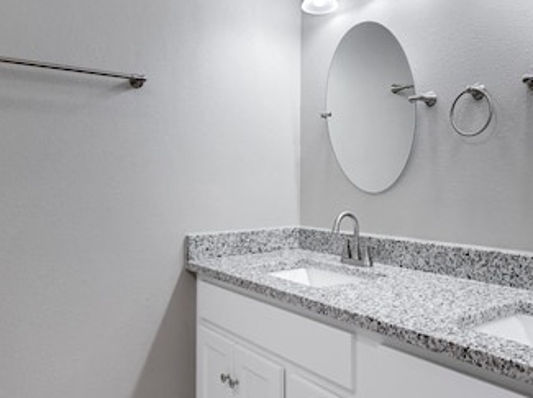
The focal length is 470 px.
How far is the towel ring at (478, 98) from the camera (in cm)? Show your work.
Endpoints: (471, 85), (471, 138)
Real size ≈ 17.8 cm
Apparent size = 138 − 85 = 53 px
Distance = focal length × real size ÷ apparent size = 470 × 17.8 ÷ 53 = 157.8 cm
